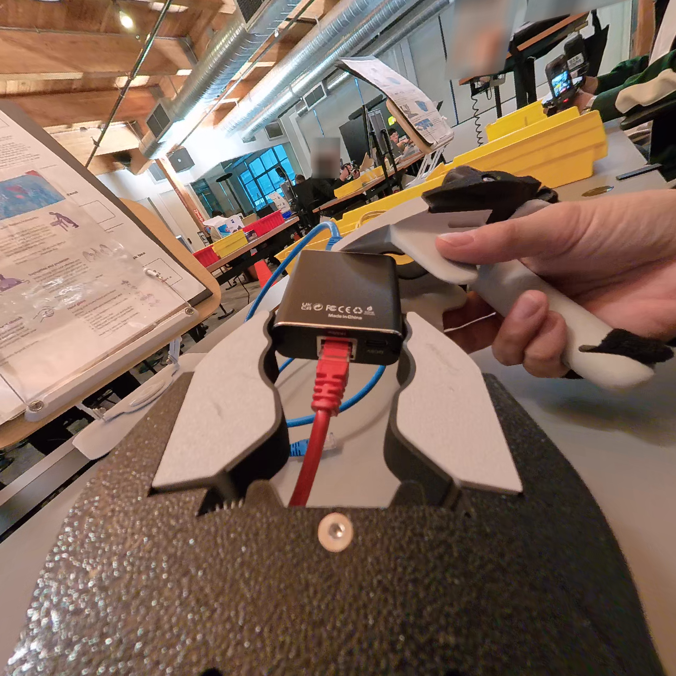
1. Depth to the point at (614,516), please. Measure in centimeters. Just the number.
12.8
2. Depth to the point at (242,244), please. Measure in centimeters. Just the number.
206.3
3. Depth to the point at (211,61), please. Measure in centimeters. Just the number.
363.1
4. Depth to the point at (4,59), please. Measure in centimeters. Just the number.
286.7
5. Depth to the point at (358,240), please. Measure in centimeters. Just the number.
14.9
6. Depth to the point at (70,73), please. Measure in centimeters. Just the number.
324.9
